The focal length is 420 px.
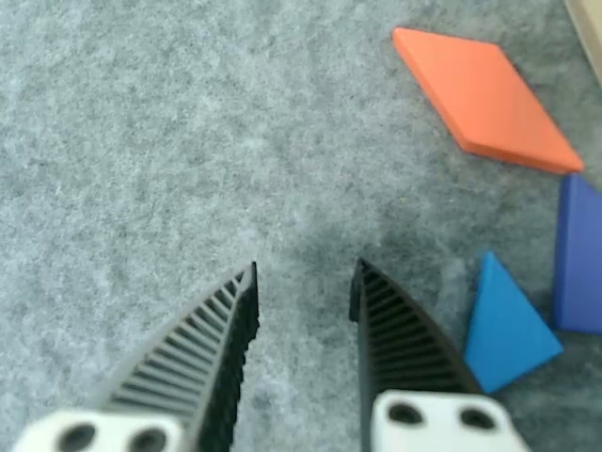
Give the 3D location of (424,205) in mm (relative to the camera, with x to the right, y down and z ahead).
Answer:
(42, -8, 145)

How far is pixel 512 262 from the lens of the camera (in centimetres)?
13.6

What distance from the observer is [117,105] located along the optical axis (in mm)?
180

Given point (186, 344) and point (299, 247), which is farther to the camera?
point (299, 247)

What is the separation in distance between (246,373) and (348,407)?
0.037 m

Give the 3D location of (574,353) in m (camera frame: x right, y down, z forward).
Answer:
(0.082, 0.037, 0.126)

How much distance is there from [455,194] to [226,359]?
94mm

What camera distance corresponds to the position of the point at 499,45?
0.146 metres

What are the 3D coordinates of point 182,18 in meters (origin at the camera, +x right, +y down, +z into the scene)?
(-0.049, -0.088, 0.178)

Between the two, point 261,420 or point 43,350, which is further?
point 43,350

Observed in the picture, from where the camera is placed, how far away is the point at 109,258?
17.1 cm

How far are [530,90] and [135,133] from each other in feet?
0.487

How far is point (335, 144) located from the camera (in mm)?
156

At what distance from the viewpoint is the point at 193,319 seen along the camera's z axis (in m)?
0.102

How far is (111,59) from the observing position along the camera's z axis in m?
0.184

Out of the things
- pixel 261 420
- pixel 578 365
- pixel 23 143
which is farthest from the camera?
pixel 23 143

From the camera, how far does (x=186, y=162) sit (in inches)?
6.65

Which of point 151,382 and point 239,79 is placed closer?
point 151,382

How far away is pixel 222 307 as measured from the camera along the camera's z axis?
10.7 cm

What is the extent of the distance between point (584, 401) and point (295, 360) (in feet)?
0.289

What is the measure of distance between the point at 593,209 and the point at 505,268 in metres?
0.030

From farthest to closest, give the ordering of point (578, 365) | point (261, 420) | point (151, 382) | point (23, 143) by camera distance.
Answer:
point (23, 143) > point (261, 420) > point (578, 365) > point (151, 382)

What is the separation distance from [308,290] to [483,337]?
0.058 m
